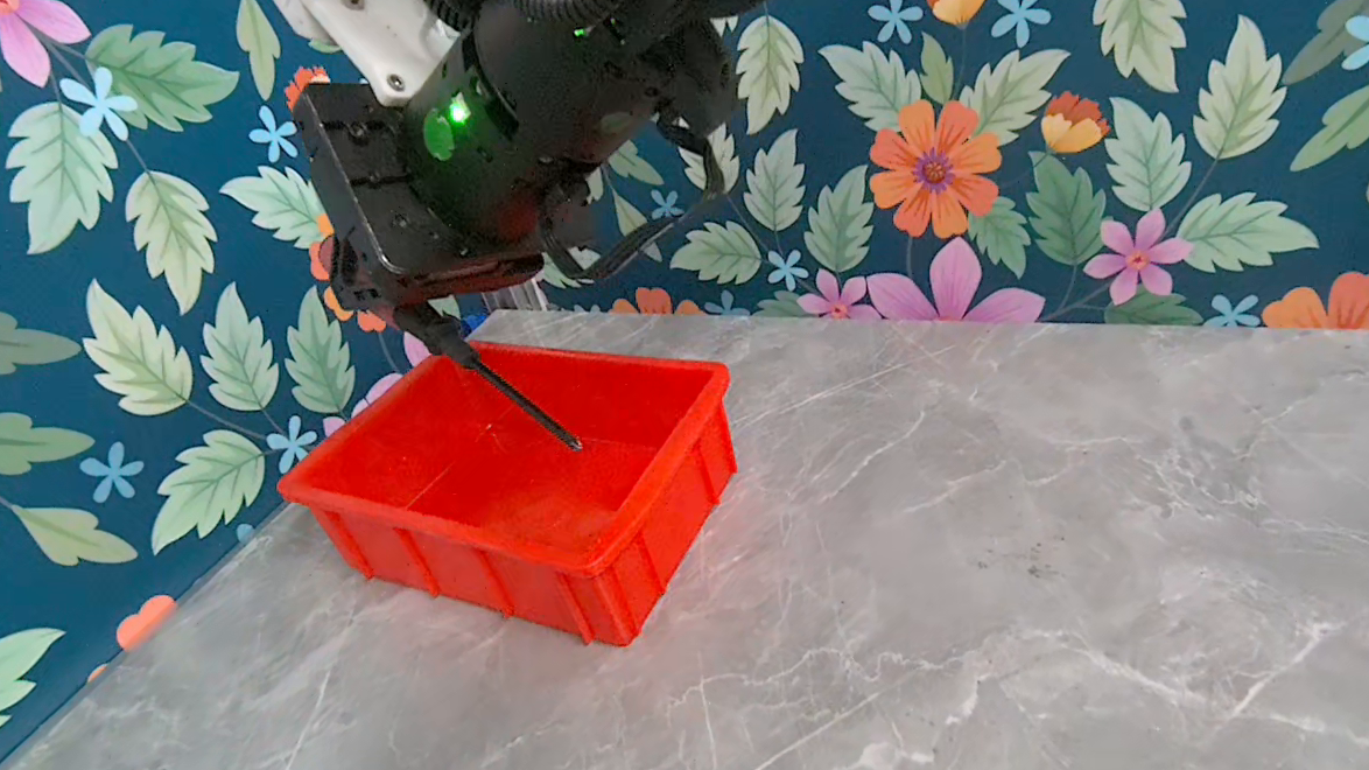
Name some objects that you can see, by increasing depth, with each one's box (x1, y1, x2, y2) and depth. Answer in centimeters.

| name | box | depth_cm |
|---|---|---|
| black plastic part | [295, 83, 542, 314] | 26.6 |
| red plastic bin | [280, 344, 736, 645] | 47.4 |

